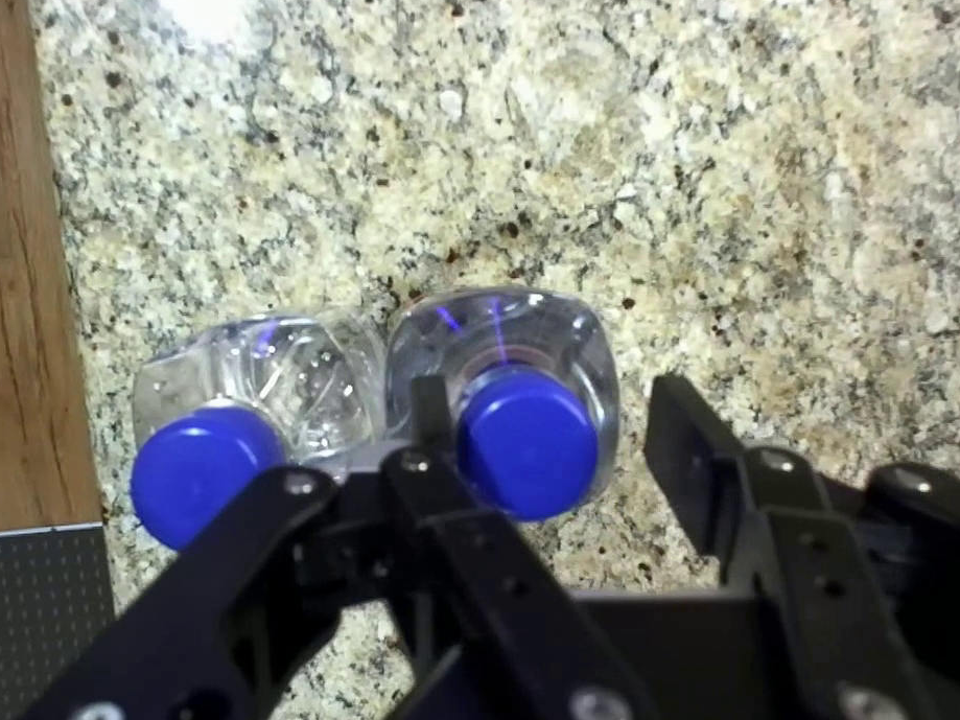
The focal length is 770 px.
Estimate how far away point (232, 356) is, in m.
0.196
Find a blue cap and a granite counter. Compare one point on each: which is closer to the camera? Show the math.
Blue cap: at (208, 472), depth ≈ 15.8 cm
Granite counter: at (788, 187), depth ≈ 32.7 cm
Depths: 15.8 < 32.7
Closer: blue cap
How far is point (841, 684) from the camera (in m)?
0.072
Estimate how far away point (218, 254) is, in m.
0.333
